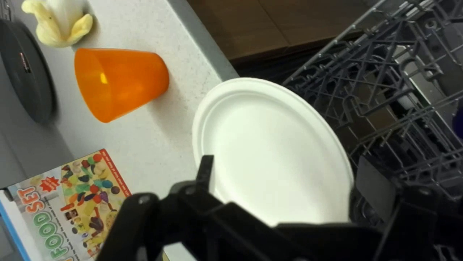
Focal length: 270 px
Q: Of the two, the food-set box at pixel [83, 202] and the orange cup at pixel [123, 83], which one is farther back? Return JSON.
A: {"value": "food-set box"}
